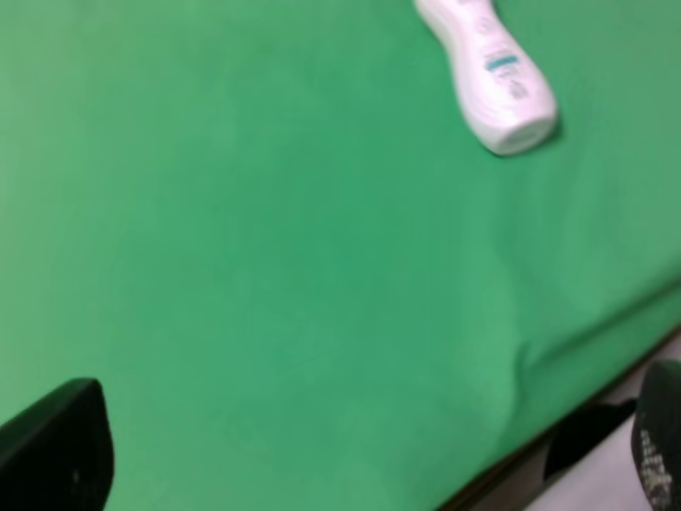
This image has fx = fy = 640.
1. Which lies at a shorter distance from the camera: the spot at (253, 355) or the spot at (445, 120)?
The spot at (253, 355)
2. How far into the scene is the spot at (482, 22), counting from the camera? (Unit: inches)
~14.3in
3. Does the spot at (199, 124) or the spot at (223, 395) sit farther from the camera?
The spot at (199, 124)
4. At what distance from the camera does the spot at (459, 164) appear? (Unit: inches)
~14.6in
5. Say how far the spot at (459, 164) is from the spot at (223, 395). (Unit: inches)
~7.2in
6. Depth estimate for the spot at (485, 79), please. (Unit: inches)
~13.9in
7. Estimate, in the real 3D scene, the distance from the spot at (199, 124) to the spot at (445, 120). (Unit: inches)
~5.6in
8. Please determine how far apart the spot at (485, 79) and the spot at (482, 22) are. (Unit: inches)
~1.4in
